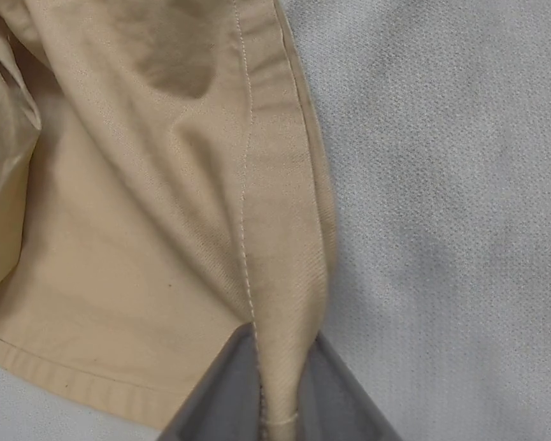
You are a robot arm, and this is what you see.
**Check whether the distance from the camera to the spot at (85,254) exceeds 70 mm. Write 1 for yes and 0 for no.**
1

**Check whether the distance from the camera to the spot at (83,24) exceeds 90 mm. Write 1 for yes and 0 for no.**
1

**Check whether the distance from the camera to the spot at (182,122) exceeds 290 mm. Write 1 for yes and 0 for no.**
0

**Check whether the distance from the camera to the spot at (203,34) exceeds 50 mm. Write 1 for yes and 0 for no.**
1

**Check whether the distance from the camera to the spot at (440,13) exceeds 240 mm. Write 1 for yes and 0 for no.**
0

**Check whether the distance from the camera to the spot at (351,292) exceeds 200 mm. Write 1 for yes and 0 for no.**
0

